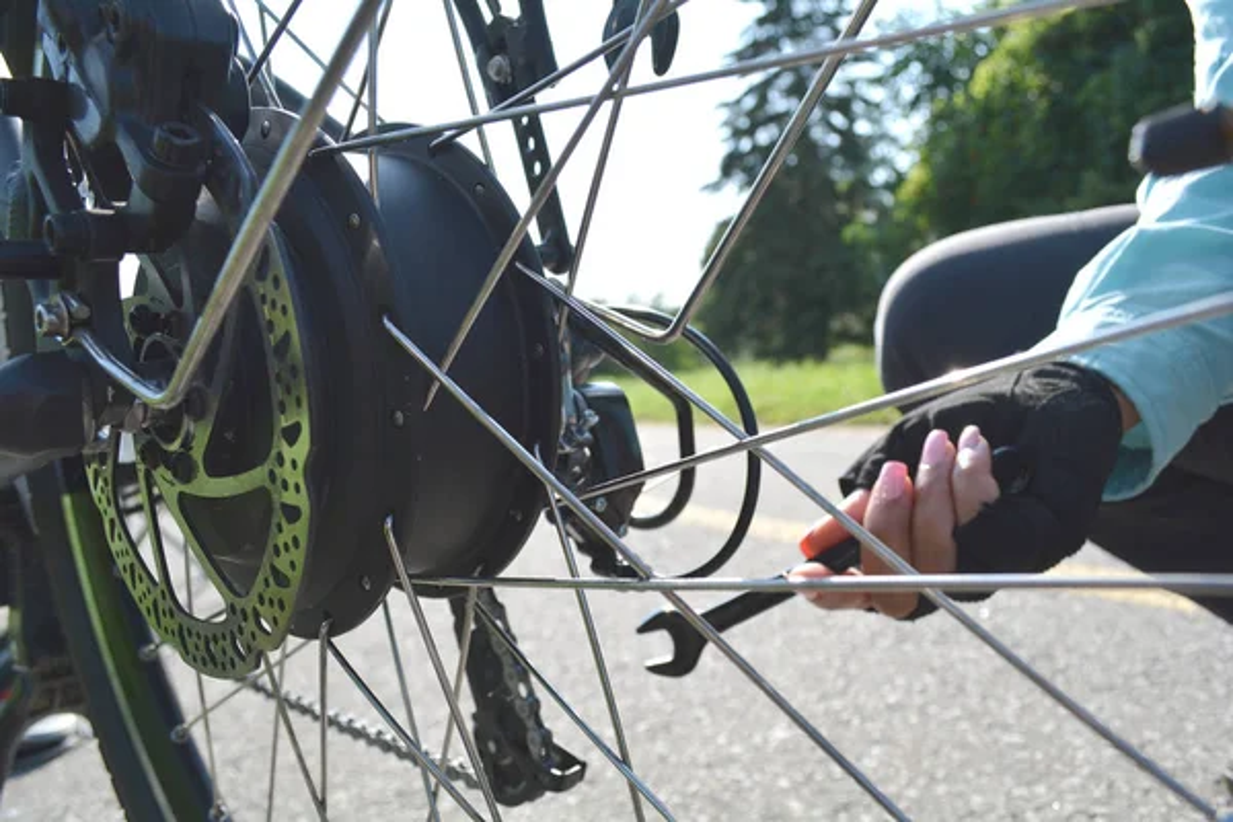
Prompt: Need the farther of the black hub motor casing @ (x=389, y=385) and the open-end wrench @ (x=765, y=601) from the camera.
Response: The open-end wrench

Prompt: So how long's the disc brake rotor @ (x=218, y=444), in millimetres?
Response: ~190 millimetres

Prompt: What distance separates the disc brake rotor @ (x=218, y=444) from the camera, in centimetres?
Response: ~67.5 centimetres

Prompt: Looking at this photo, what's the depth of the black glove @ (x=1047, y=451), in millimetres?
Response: ~652 millimetres

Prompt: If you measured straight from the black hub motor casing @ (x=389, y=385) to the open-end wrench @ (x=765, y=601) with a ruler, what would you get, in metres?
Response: ~0.190 metres

